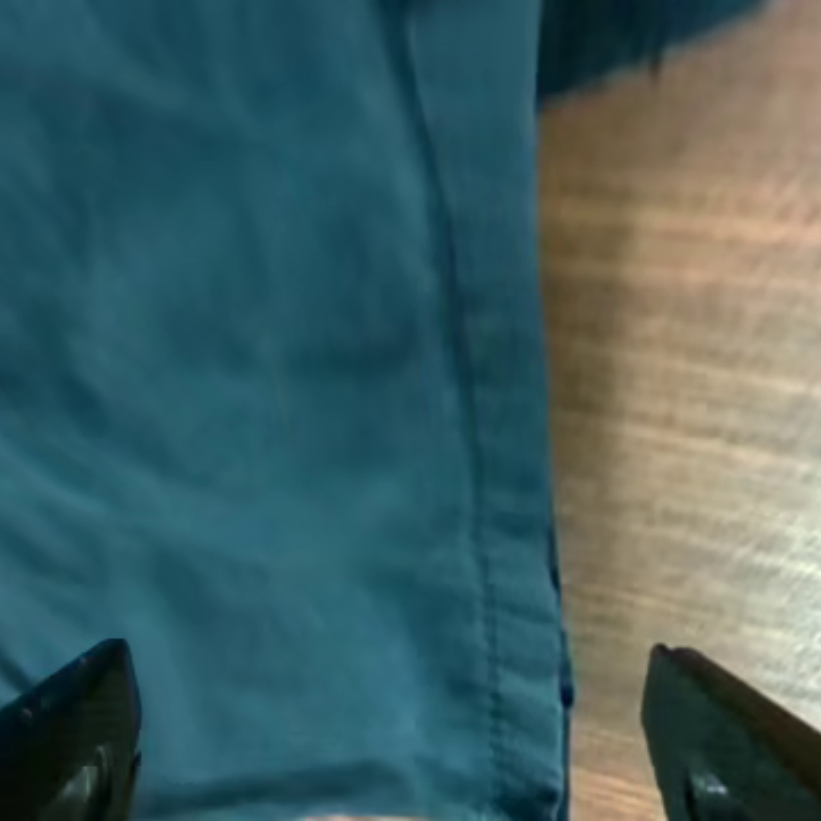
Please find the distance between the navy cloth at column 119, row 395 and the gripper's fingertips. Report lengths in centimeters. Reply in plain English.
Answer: The distance from the fingertips to the navy cloth at column 119, row 395 is 7.4 cm.
